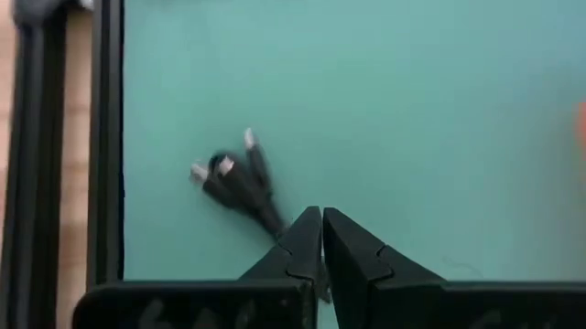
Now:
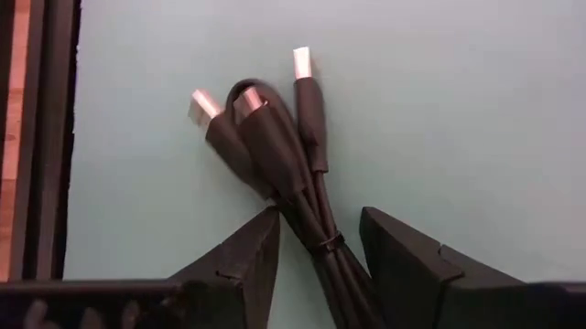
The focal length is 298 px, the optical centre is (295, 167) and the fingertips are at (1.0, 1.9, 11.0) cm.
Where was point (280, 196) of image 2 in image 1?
[251, 214]
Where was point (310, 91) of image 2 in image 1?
[256, 154]
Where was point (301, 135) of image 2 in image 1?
[255, 175]
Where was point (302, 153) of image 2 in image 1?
[257, 186]
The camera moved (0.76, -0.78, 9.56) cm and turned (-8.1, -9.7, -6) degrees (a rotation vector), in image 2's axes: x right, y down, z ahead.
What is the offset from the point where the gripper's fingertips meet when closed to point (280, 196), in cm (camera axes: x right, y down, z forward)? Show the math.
Match in image 1: (251, 214)
Lens distortion: small
Corrected for the turn = (251, 214) rotated by (8.1, 9.7, 6) degrees = (300, 169)
Parallax in y = 169 - 196 = -27 px
Pixels from centre = 169 - 167 = 2 px
Depth = (focal length · move down - pixels from centre · move ahead) / parallax = (298 · (-0.78) - 2 · 9.56) / (-27) = (-232.44 - 19.12) / (-27) = -251.56 / (-27) = 9.3 cm
Right of the camera = (x - centre x) · depth / focal length = (280 - 295) · 9.3 / 298 = -0.5 cm
Down from the camera = (y - centre y) · depth / focal length = (196 - 167) · 9.3 / 298 = 0.9 cm
From the fingertips = (right, down, depth) - fingertips = (-0.5, 0.9, 9.3) - (1.0, 1.9, 11.0) = (-1.5, -1.0, -1.7) cm
Between the fingers? maybe
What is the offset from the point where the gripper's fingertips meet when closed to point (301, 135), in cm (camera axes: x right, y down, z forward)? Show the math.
Match in image 1: (255, 175)
Lens distortion: small
Corrected for the turn = (255, 175) rotated by (8.1, 9.7, 6) degrees = (307, 131)
Parallax in x = 307 - 301 = 6 px, too small to triangulate
Depth by eye ≈ 9.9 cm
Right of the camera = (x - centre x) · depth / focal length = (301 - 295) · 9.9 / 298 = 0.2 cm
Down from the camera = (y - centre y) · depth / focal length = (135 - 167) · 9.9 / 298 = -1.1 cm
From the fingertips = (right, down, depth) - fingertips = (0.2, -1.1, 9.9) - (1.0, 1.9, 11.0) = (-0.8, -3.0, -1.1) cm
Between the fingers? no
